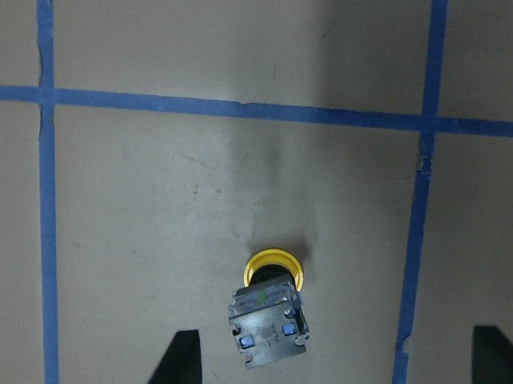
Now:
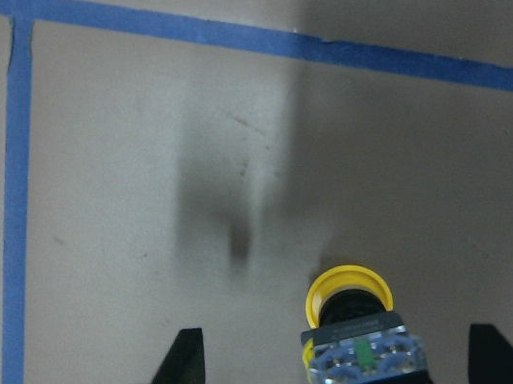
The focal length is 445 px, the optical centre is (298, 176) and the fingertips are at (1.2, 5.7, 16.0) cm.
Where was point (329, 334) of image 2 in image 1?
[246, 289]
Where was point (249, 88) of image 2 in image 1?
[194, 138]
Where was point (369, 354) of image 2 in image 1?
[264, 297]
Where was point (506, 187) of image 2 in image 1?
[372, 190]
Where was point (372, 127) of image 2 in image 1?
[277, 156]
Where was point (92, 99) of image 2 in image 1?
[94, 152]
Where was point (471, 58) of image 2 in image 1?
[338, 107]
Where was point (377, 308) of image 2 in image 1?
[279, 274]
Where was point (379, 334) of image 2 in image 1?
[273, 286]
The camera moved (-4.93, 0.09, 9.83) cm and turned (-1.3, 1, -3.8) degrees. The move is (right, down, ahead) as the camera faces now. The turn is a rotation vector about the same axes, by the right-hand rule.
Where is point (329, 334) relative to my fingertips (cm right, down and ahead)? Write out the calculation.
Same point in image 1: (246, 289)
Lens distortion: small
Corrected for the turn = (246, 289) rotated by (1.3, -1, 3.8) degrees = (231, 275)
Parallax in x = 231 - 329 = -98 px
Pixels from centre = 231 - 298 = -67 px
Depth = (focal length * move right - pixels from centre * move ahead) / parallax = (445 * (-4.93) - (-67) * 9.83) / (-98) = (-2193.85 - (-658.61)) / (-98) = -1535.24 / (-98) = 15.7 cm
Right of the camera = (x - centre x) * depth / focal length = (329 - 298) * 15.7 / 445 = 1.1 cm
Down from the camera = (y - centre y) * depth / focal length = (334 - 176) * 15.7 / 445 = 5.6 cm
Offset = (right, down, depth) - fingertips = (1.1, 5.6, 15.7) - (1.2, 5.7, 16.0) = (-0.1, -0.1, -0.3) cm
Is that point where the fingertips would close? yes
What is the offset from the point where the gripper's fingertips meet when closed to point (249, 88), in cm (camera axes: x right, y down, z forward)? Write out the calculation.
Same point in image 1: (194, 138)
Lens distortion: small
Corrected for the turn = (194, 138) rotated by (1.3, -1, 3.8) degrees = (189, 121)
Parallax in x = 189 - 249 = -60 px
Pixels from centre = 189 - 298 = -109 px
Depth = (focal length * move right - pixels from centre * move ahead) / parallax = (445 * (-4.93) - (-109) * 9.83) / (-60) = (-2193.85 - (-1071.47)) / (-60) = -1122.38 / (-60) = 18.7 cm
Right of the camera = (x - centre x) * depth / focal length = (249 - 298) * 18.7 / 445 = -2.1 cm
Down from the camera = (y - centre y) * depth / focal length = (88 - 176) * 18.7 / 445 = -3.7 cm
Offset = (right, down, depth) - fingertips = (-2.1, -3.7, 18.7) - (1.2, 5.7, 16.0) = (-3.3, -9.4, 2.7) cm
Is that point where the fingertips would close? no
